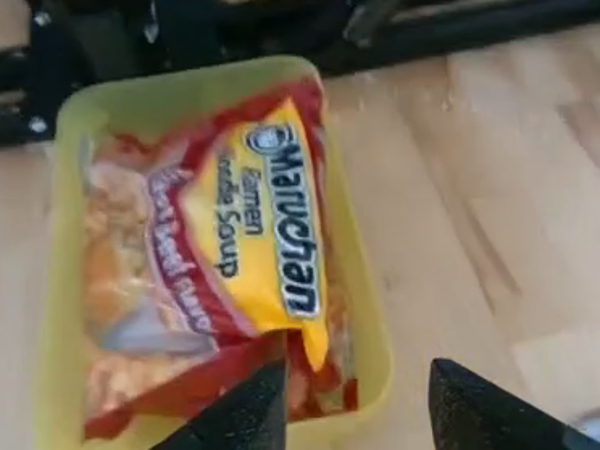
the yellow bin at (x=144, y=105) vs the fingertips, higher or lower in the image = higher
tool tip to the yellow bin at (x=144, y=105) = 197 millimetres
